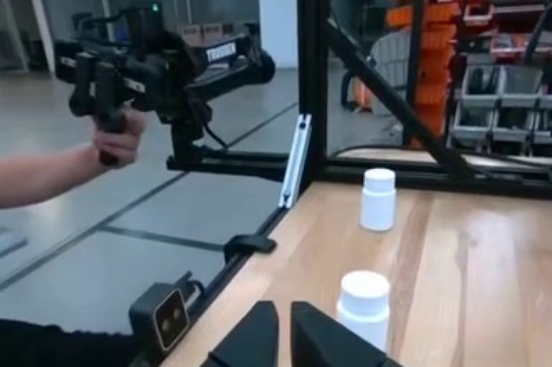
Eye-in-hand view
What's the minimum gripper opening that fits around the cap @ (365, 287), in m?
0.033 m
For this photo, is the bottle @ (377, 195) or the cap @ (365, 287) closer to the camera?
the cap
